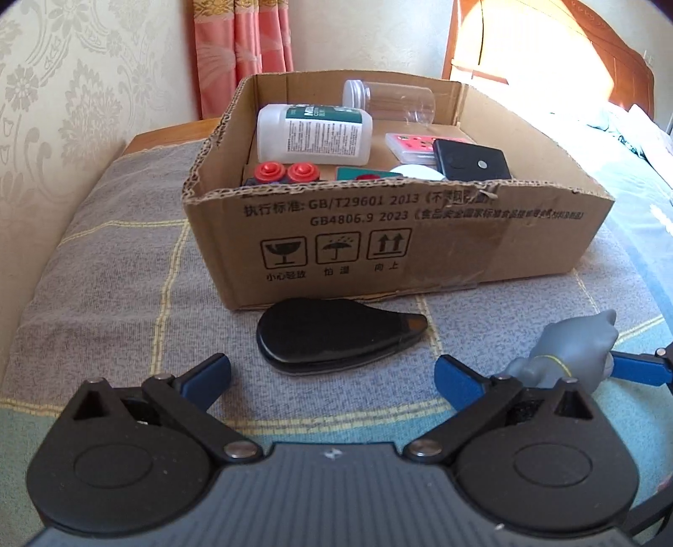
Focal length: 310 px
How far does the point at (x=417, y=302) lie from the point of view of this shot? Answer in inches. 7.1 in
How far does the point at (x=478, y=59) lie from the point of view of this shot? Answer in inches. 37.4 in
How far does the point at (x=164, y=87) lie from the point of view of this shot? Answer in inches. 17.8 in
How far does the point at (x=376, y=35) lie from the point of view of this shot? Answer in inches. 39.9 in
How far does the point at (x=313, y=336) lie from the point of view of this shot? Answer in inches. 5.9 in
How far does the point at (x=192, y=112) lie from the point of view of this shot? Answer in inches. 25.2 in
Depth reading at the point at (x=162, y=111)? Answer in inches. 18.3 in
